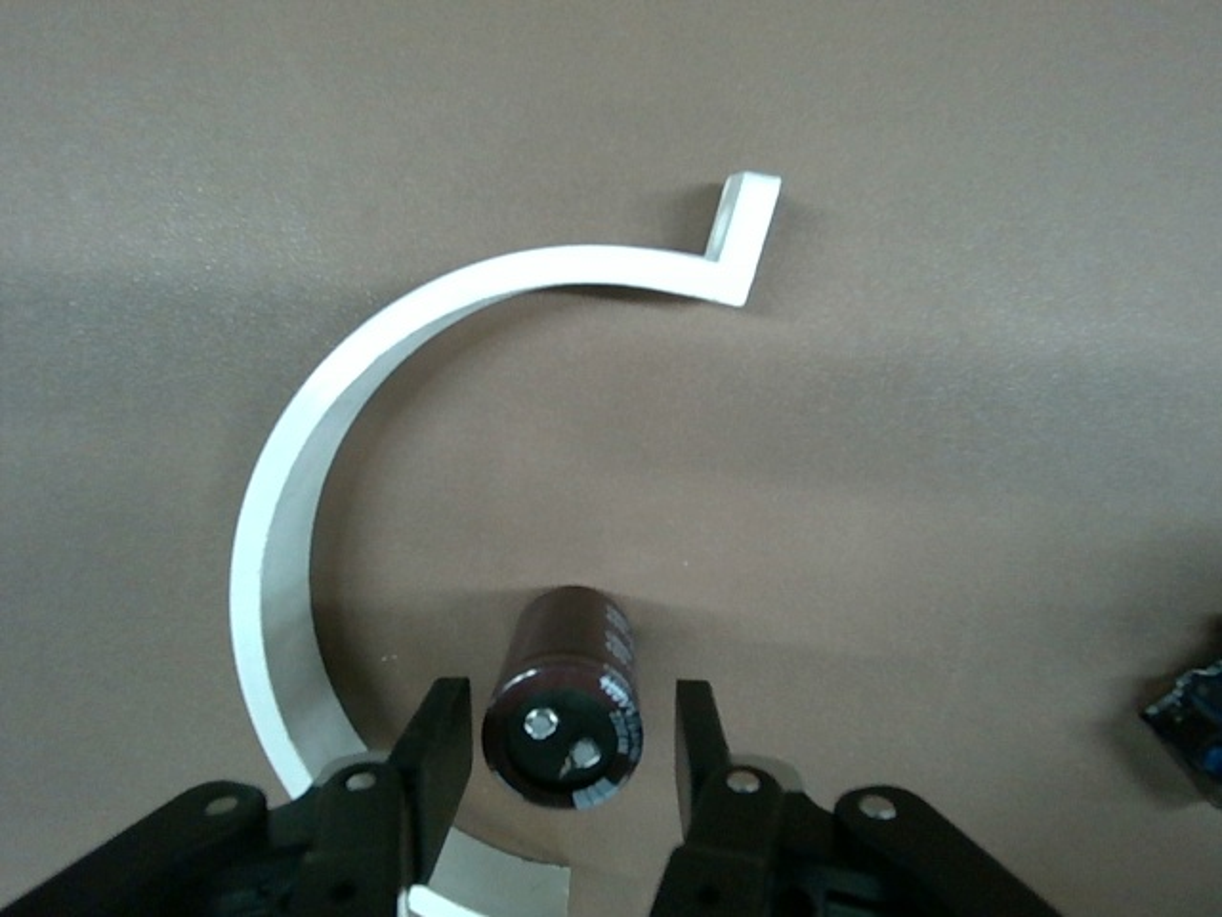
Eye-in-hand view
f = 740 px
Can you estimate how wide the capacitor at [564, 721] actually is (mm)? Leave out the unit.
27
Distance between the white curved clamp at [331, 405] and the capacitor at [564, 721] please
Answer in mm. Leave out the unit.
75
